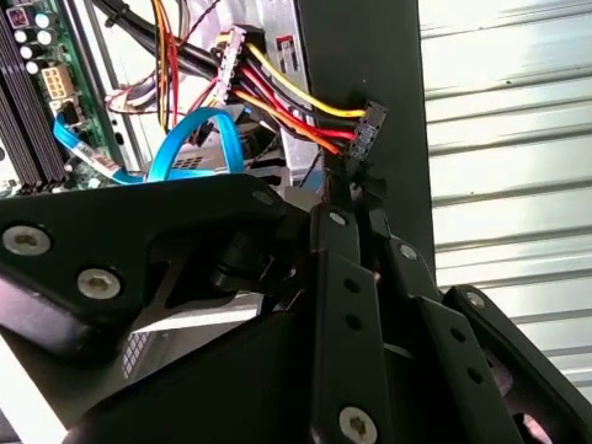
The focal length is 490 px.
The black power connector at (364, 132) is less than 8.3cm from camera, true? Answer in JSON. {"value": false}
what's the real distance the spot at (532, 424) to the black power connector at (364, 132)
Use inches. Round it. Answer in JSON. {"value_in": 4}
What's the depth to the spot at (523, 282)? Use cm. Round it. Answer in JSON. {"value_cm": 39}
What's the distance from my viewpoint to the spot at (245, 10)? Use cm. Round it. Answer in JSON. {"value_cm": 30}
